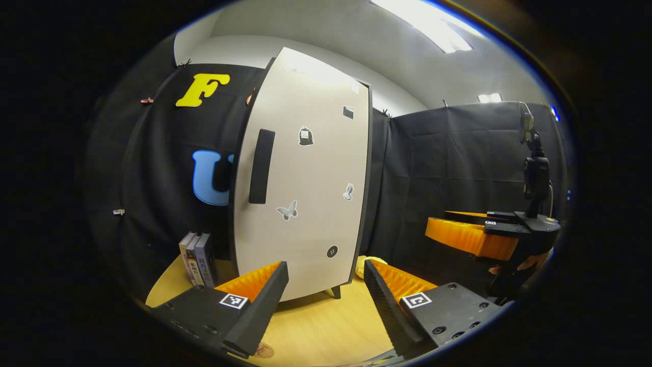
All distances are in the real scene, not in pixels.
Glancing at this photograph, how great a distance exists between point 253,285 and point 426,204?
125.3cm

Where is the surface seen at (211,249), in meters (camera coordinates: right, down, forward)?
(-0.460, 0.294, 0.500)

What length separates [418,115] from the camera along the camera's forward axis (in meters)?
1.129

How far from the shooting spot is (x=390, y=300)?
70 millimetres

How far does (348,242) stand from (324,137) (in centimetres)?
35.2

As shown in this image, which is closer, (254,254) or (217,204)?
(254,254)

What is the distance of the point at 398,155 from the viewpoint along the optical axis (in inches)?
51.14

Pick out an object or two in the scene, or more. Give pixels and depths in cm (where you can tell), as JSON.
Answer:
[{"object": "wooden table", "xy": [326, 331]}, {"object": "pale cabinet door", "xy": [310, 173], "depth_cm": 37.7}, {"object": "round coaster", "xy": [265, 351]}]

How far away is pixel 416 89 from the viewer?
1391 millimetres

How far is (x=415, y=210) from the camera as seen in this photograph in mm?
1105

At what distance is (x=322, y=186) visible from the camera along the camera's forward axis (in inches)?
15.64

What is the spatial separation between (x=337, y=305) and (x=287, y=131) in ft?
2.286

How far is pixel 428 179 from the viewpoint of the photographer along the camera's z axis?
1.057 meters

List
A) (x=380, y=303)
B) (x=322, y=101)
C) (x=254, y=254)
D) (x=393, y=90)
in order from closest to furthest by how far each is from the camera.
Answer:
(x=380, y=303)
(x=254, y=254)
(x=322, y=101)
(x=393, y=90)

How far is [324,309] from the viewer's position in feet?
1.463

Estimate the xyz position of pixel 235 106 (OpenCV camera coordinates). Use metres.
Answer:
(-0.517, -0.523, 0.741)

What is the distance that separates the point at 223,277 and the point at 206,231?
0.299 metres

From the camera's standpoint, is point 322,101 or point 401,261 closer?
point 322,101
